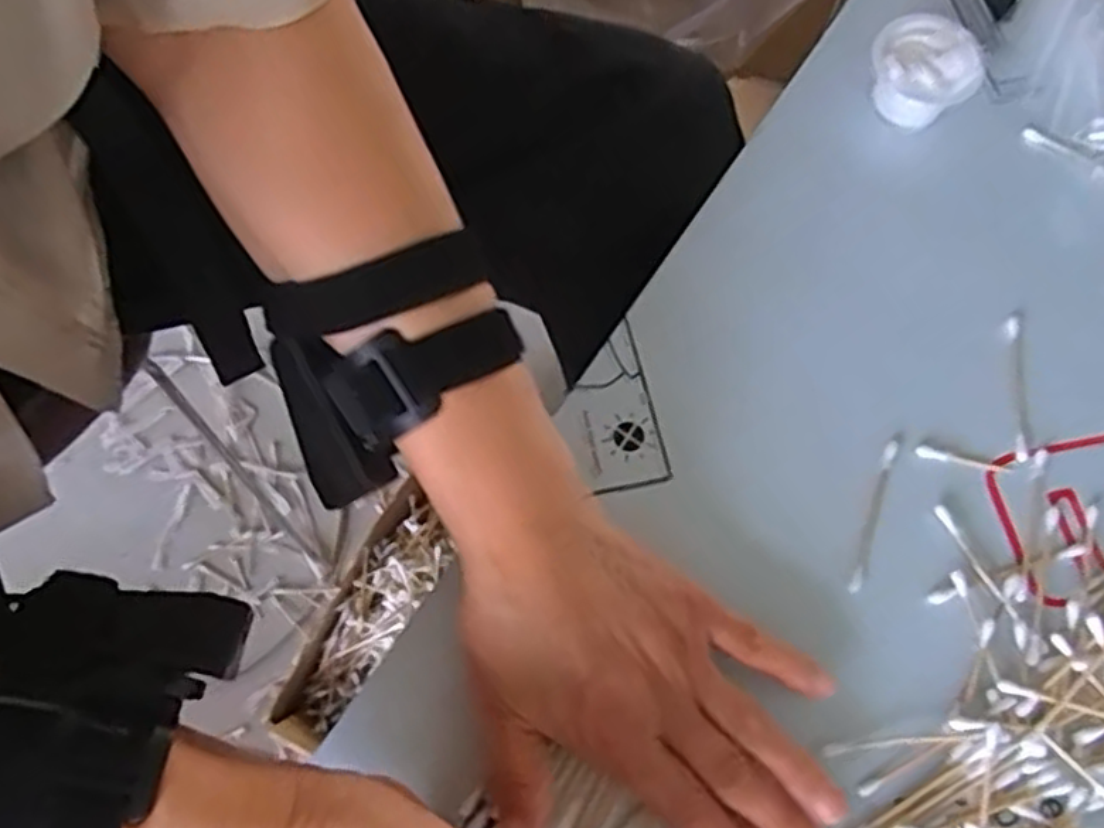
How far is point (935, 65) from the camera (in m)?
0.43
